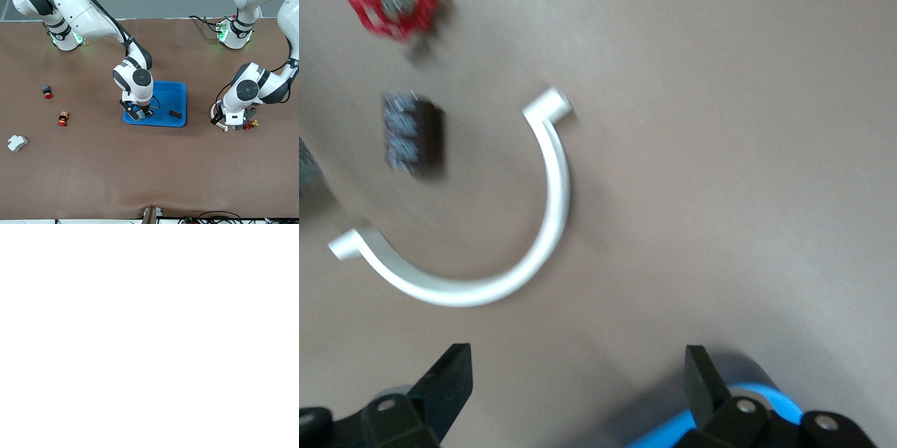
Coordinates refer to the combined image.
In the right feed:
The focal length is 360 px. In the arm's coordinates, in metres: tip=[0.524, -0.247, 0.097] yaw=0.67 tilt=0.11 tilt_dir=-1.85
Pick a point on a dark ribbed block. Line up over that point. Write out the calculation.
Dark ribbed block: at (411, 131)
Where the gripper would land: (599, 291)
Error right in the picture ≈ -0.115 m
Error up in the picture ≈ 0.115 m
Picture right, in the arm's axes = (cos(yaw), sin(yaw)) = (cos(0.67), sin(0.67)) = (0.784, 0.621)
Picture up, in the arm's axes = (-sin(yaw), cos(yaw)) = (-0.621, 0.784)
Move = error right × picture right + error up × picture up = -0.115 × (0.784, 0.621) + 0.115 × (-0.621, 0.784) = (-0.162, 0.019) m
New position = tip + move = (0.524, -0.247) + (-0.162, 0.019) = (0.362, -0.228) m
Distance to move = √((-0.162)² + 0.019²) = 0.163 m
Already lined up (within 0.02 m)? 0.163 ≥ 0.02, so no
